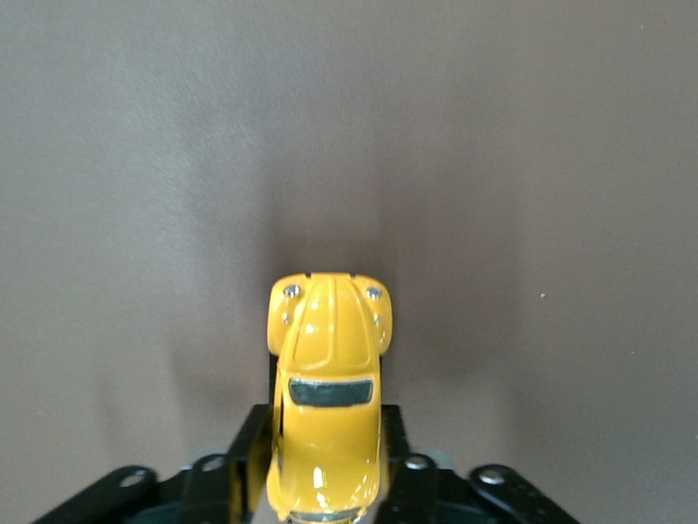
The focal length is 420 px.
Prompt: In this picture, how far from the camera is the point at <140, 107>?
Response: 6.0 inches.

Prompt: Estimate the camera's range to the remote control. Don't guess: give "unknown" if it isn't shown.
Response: unknown

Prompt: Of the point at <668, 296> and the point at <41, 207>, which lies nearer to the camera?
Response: The point at <41, 207> is nearer.

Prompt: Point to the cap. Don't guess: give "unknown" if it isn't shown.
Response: unknown

